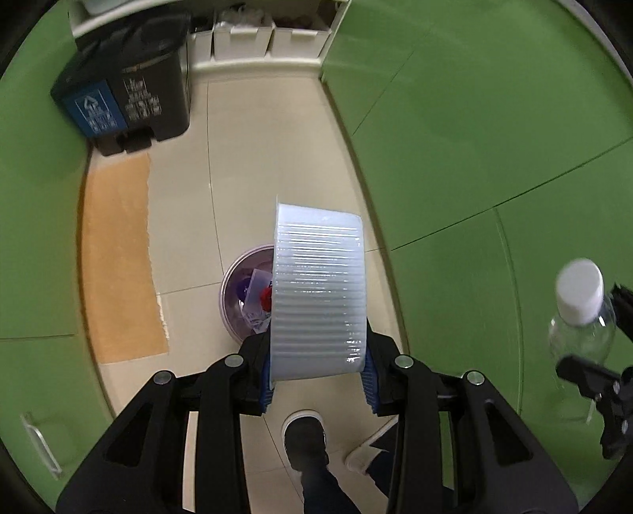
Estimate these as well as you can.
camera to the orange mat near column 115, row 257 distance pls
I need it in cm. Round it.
Depth: 51cm.

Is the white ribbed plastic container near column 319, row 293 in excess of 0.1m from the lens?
No

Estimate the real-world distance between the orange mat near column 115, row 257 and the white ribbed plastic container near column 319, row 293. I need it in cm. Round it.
Straight line: 71cm.

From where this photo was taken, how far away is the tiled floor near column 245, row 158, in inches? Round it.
I'd say 27in.

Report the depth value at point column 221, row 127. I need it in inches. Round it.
That's 27in.

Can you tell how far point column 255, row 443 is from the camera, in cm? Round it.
About 52cm.

